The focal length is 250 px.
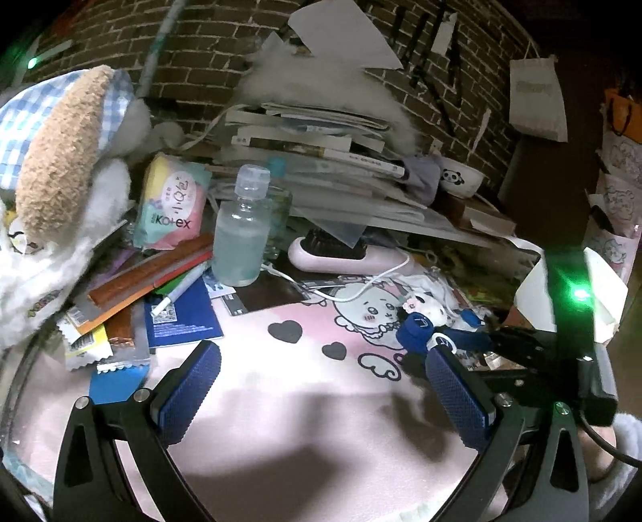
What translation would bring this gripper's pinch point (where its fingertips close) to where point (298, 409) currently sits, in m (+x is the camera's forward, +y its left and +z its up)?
(0.010, 0.014, -0.052)

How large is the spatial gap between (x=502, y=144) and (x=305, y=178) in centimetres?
84.1

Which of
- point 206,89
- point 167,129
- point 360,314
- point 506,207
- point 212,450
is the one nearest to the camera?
point 212,450

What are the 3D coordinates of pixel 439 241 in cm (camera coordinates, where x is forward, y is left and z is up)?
(46.1, -24.4, 6.5)

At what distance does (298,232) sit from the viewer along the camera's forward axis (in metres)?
0.285

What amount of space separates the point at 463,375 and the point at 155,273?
214mm

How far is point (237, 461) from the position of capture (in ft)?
0.321

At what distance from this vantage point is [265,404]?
5.36 inches

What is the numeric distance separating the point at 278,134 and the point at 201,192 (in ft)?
0.522

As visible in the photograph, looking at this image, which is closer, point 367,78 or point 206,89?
point 367,78

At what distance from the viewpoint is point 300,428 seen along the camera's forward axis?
0.129 meters

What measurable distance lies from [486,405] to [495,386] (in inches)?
3.47

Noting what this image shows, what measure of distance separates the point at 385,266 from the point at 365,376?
17.1cm

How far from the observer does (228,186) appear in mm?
272

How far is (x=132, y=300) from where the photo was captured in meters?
0.137

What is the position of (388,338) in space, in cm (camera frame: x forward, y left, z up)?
(23.0, -6.7, -6.3)

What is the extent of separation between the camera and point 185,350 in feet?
0.479

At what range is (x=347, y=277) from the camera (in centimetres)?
30.5

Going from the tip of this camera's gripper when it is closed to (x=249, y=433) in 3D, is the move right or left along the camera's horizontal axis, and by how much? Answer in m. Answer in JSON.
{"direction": "left", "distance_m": 0.040}

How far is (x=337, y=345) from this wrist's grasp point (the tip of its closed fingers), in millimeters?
77

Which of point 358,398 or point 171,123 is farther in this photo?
point 171,123

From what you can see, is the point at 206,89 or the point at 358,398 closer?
the point at 358,398

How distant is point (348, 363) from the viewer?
0.615 feet

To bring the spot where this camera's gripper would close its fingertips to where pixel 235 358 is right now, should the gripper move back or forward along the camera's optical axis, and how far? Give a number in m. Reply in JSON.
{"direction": "forward", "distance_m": 0.027}

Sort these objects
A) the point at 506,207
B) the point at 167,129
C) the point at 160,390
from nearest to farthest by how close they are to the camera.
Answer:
the point at 160,390 → the point at 167,129 → the point at 506,207

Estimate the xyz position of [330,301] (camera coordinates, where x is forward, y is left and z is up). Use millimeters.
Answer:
(253, -11, -29)
